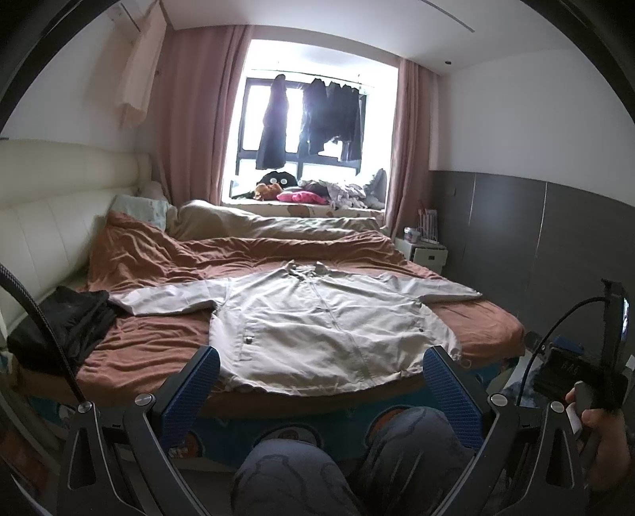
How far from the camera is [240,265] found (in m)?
1.070

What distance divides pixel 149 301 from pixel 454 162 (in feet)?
8.205

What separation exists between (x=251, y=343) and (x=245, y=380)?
0.143m

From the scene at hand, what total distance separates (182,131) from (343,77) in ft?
6.173

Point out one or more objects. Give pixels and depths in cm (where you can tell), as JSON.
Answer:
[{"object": "big beige jacket", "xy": [330, 318], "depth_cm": 67.7}, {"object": "rust-brown bedspread", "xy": [159, 345], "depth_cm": 46.4}, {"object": "black garment", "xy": [68, 322]}]

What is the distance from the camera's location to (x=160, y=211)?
119.9cm

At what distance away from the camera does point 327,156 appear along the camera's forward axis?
2.720 meters

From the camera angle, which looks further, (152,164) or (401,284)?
(152,164)

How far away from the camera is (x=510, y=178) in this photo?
130.9 cm

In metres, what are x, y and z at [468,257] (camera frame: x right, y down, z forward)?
(1.298, -0.153, 1.806)

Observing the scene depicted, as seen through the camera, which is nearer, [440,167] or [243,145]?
[440,167]

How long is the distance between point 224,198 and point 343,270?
5.020ft

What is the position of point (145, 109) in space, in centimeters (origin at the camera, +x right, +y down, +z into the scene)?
(-112.6, -107.4, 99.1)

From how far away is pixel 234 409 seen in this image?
15.02 inches

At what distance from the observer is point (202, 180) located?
5.189 ft

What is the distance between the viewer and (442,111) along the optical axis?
189.4 centimetres

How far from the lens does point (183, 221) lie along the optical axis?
4.131 ft

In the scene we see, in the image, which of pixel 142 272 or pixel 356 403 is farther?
pixel 142 272
